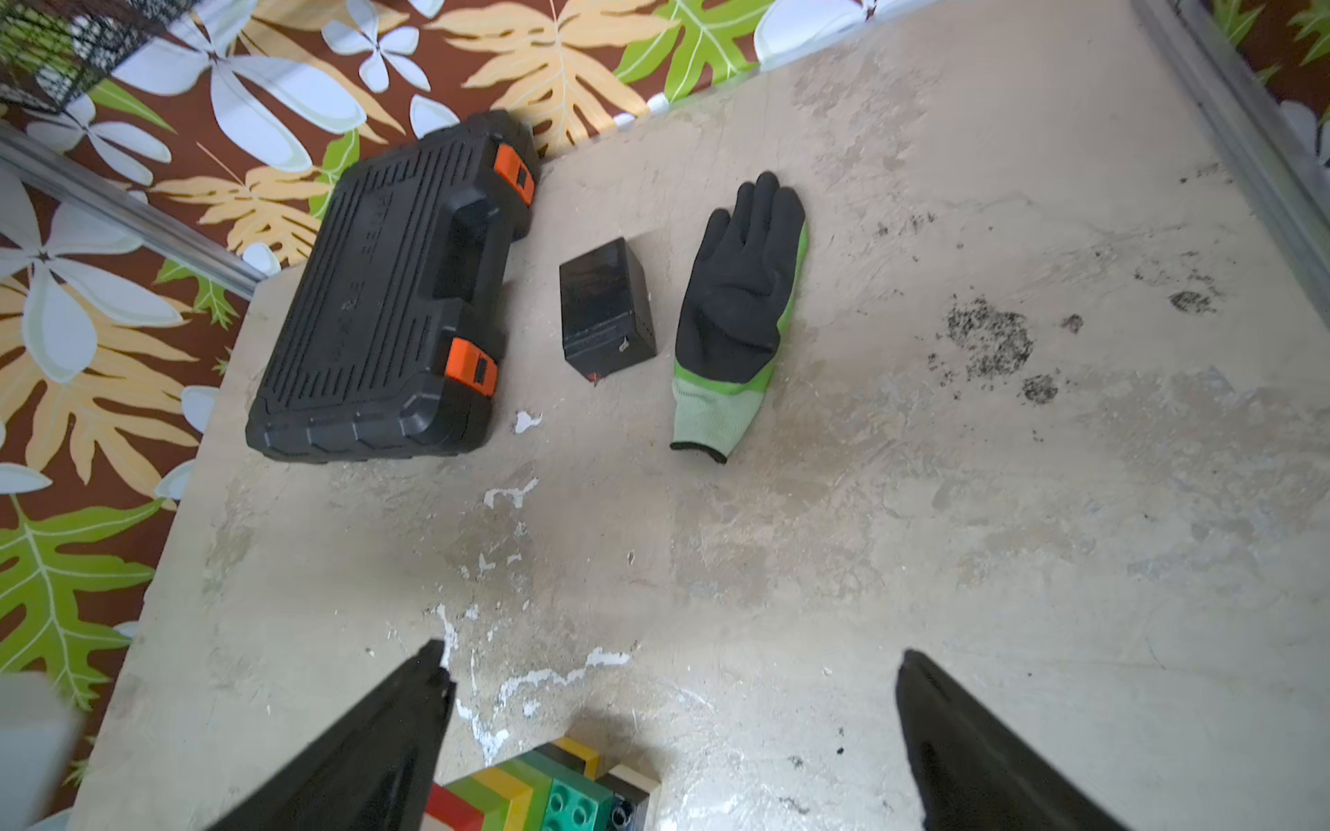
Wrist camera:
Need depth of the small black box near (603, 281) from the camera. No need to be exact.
41 cm
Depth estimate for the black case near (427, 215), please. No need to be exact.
50 cm
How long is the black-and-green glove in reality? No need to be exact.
24 cm
